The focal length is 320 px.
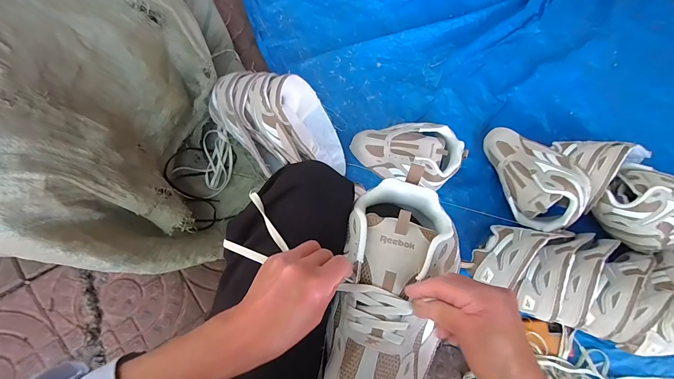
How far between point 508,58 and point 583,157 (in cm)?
34.9

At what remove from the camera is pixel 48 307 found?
0.640 meters

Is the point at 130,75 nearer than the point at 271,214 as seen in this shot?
No

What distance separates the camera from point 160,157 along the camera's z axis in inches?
25.30

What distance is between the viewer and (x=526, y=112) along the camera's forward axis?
797 mm

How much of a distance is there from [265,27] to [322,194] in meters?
0.659

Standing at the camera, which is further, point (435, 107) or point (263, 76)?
point (435, 107)

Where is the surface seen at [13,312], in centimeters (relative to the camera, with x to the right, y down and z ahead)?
(-64.4, 24.5, 62.9)

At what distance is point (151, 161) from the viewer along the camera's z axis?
60.0cm

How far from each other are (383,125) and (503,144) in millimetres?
275

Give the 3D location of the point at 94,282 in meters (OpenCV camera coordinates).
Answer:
(-0.513, 0.198, 0.670)

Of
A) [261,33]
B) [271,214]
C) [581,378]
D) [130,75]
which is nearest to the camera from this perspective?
[271,214]

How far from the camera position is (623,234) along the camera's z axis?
64.5 centimetres

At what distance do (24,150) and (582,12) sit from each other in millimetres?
1242

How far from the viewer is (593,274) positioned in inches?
22.00

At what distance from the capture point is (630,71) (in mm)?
839

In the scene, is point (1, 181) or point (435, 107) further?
point (435, 107)

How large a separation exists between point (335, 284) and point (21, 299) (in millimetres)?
746

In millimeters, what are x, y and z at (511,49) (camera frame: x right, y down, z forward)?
(465, -375, 844)

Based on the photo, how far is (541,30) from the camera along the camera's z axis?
0.853m

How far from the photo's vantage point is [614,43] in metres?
0.857

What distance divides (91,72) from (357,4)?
0.636m

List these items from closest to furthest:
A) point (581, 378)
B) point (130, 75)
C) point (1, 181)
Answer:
point (1, 181), point (130, 75), point (581, 378)
